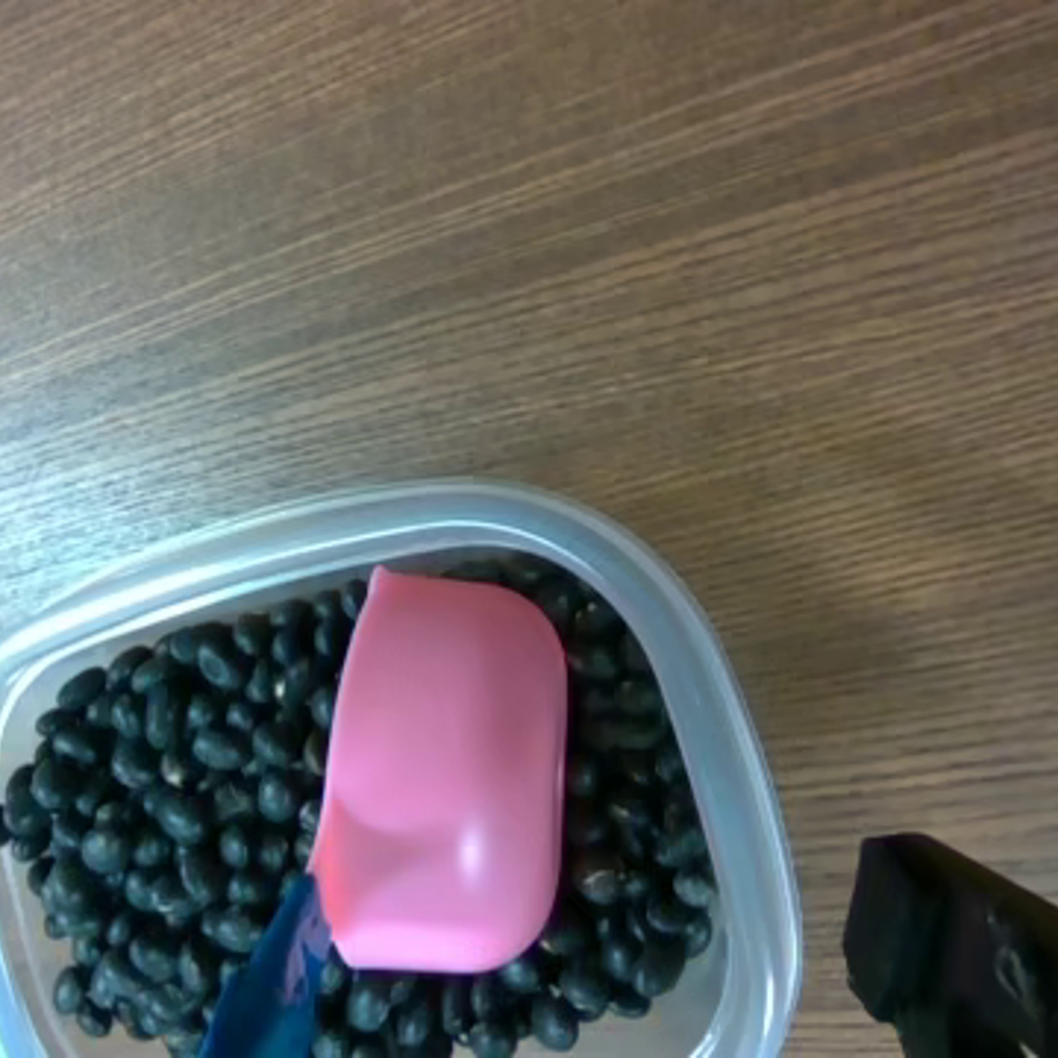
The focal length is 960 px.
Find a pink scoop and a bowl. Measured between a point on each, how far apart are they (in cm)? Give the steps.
Pink scoop: pixel (442, 797), depth ≈ 15.7 cm
Bowl: pixel (415, 527), depth ≈ 16.0 cm
Gap in the image plane ≈ 4.5 cm
Depth gap = 16.0 - 15.7 = 0.3 cm
Distance = √(gap in the image plane² + depth gap²) = √(4.5² + 0.3²) = 4.5 cm
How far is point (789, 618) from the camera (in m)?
0.21
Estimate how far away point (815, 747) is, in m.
0.21
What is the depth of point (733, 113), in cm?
20.7
